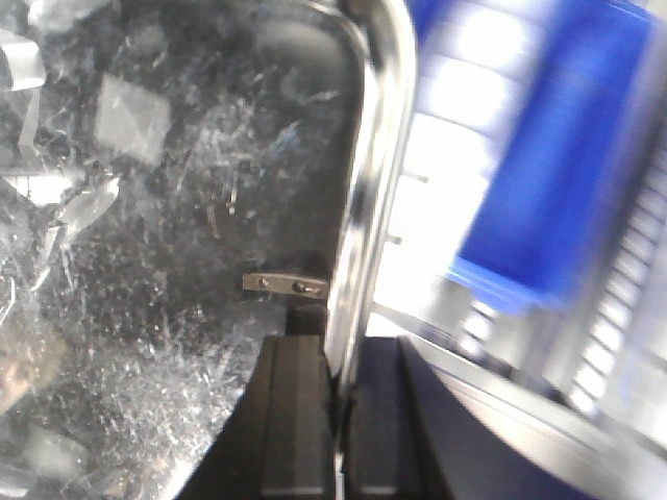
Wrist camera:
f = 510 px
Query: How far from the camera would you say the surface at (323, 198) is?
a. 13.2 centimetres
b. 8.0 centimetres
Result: a.
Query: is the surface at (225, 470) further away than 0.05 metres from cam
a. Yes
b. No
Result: a.
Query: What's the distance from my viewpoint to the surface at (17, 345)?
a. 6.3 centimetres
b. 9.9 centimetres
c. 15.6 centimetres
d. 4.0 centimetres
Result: c.
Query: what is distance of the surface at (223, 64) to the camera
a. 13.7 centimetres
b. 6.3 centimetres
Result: a.
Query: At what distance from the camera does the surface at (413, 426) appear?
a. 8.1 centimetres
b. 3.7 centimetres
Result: a.
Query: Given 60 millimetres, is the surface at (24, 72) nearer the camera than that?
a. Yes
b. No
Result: b.
